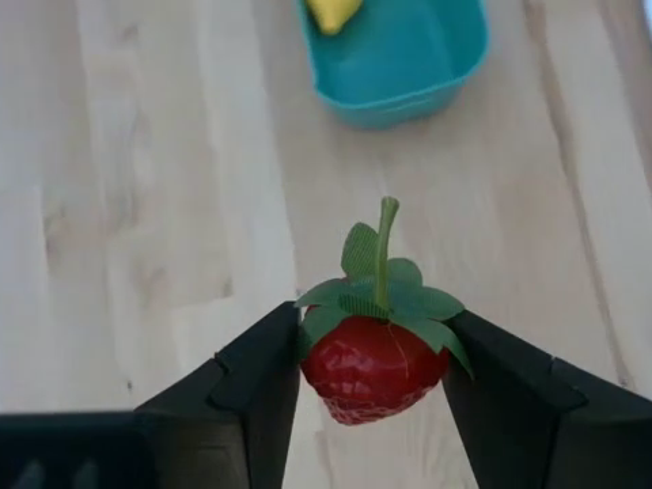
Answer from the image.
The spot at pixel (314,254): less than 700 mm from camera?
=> Yep
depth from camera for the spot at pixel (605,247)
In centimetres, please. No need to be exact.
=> The spot at pixel (605,247) sits about 27 cm away.
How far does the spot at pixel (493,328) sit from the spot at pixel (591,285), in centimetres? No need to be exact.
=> Around 22 cm.
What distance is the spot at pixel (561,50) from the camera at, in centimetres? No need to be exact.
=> Close to 29 cm.
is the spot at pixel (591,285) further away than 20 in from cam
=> Nope
